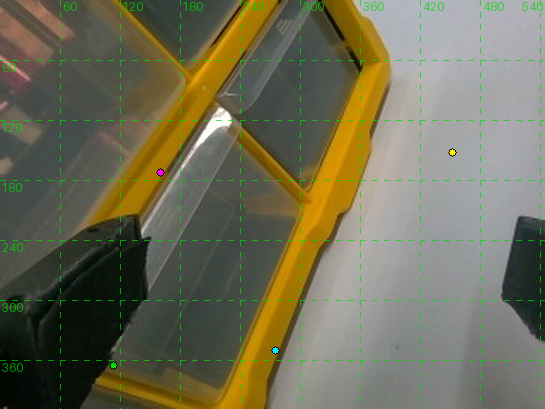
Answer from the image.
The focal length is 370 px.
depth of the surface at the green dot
13.9 centimetres
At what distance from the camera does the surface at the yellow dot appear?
20.5 centimetres
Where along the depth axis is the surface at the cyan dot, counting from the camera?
18.7 centimetres
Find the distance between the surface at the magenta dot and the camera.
15.2 centimetres
